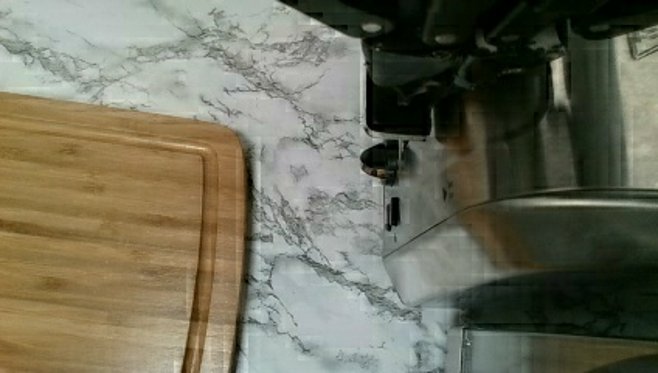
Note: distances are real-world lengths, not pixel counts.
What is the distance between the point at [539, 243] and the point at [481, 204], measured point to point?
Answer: around 22 mm
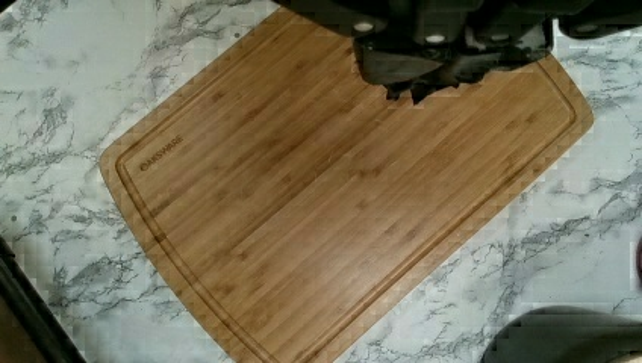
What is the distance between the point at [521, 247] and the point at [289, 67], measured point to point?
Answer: around 284 mm
